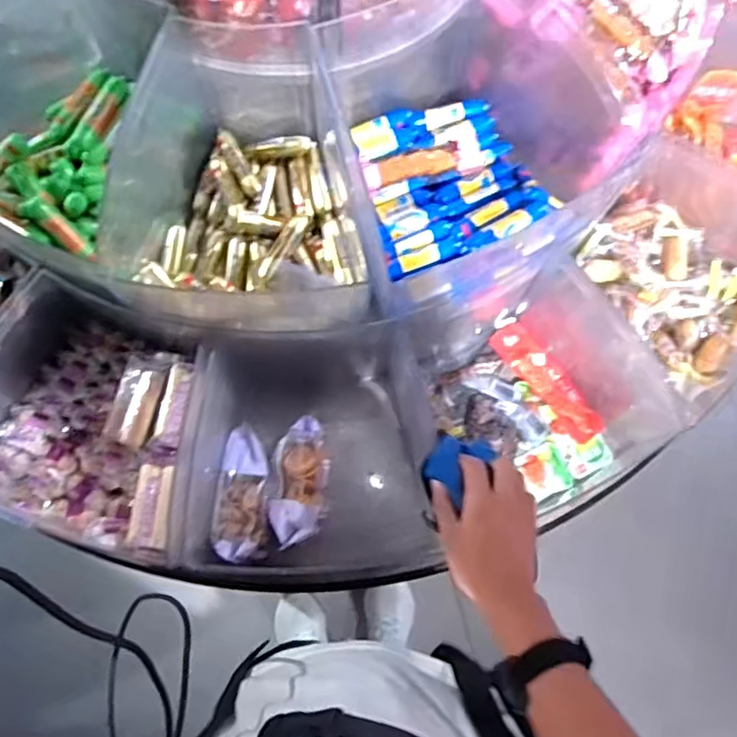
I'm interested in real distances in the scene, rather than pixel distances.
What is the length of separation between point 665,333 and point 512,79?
1.218 feet

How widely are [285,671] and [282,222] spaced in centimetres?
47.3

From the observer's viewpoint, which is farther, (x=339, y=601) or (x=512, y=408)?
(x=339, y=601)

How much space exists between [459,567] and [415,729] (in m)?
0.141

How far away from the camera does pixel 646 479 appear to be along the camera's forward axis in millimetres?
1574

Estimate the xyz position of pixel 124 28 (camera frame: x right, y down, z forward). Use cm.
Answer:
(-27.5, -38.2, 70.9)

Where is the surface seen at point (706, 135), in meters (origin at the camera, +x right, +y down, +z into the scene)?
(0.520, -0.359, 0.970)

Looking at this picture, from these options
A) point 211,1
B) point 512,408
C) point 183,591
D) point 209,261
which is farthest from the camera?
point 183,591

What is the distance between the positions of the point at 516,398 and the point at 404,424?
0.160 meters

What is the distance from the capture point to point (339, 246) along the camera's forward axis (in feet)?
2.342

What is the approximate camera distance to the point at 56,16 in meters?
0.789

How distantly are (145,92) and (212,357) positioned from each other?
0.280 m

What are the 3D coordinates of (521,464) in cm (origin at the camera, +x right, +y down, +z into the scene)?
(20.5, 12.8, 84.3)

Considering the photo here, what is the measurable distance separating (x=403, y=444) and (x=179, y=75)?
521 millimetres

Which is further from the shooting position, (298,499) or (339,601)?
(339,601)

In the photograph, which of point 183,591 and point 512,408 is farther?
point 183,591

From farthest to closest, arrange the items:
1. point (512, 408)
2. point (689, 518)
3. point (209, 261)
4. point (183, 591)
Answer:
point (689, 518), point (183, 591), point (512, 408), point (209, 261)

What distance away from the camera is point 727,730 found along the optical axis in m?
1.431

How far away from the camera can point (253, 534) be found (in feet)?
2.455

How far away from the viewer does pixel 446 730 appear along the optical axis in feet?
1.558

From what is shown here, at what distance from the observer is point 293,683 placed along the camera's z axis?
54.7 cm

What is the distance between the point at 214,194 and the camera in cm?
74.6

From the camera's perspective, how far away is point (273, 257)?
712mm
